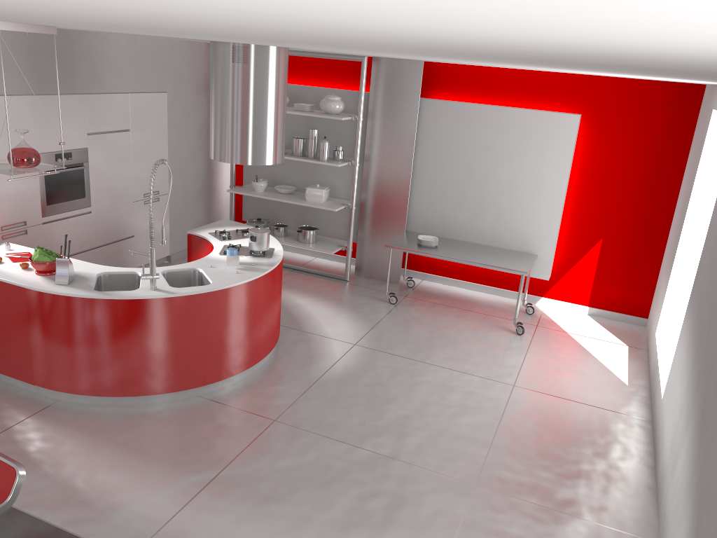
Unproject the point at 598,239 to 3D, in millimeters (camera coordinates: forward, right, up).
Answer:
(6888, 2660, 330)

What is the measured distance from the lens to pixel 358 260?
303 inches

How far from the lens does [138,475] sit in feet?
12.7

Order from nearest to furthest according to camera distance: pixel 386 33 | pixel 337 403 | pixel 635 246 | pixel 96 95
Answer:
pixel 386 33 < pixel 337 403 < pixel 96 95 < pixel 635 246

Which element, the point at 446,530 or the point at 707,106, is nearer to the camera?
the point at 446,530

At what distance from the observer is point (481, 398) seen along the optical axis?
5.12 meters

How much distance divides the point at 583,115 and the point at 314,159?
298 cm

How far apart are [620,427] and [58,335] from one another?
168 inches

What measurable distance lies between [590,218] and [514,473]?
11.9 feet

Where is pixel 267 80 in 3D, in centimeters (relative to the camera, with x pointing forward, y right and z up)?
(500, -73, 152)

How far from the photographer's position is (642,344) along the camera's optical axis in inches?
254

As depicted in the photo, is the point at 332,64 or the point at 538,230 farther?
the point at 332,64

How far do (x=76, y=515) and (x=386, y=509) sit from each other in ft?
5.83

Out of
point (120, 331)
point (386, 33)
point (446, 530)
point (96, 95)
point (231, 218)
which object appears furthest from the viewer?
point (231, 218)

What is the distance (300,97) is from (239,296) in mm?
3569

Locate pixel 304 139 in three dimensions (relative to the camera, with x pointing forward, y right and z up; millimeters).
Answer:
(7189, -620, 1504)

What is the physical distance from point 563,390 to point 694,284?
150 cm

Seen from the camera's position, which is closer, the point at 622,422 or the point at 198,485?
the point at 198,485

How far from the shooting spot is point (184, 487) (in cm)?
379

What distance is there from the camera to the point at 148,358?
14.7 ft

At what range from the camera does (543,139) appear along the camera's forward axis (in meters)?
6.55

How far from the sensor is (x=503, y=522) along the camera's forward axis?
372cm

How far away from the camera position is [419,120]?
23.0 ft
